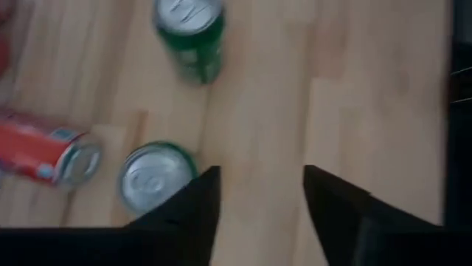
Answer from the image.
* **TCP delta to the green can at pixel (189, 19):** 5.0 centimetres left, 7.8 centimetres up, 11.8 centimetres forward
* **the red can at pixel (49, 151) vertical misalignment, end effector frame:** 3.7 centimetres down
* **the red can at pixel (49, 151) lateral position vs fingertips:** 19.2 centimetres left
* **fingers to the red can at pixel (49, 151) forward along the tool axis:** 11.2 centimetres
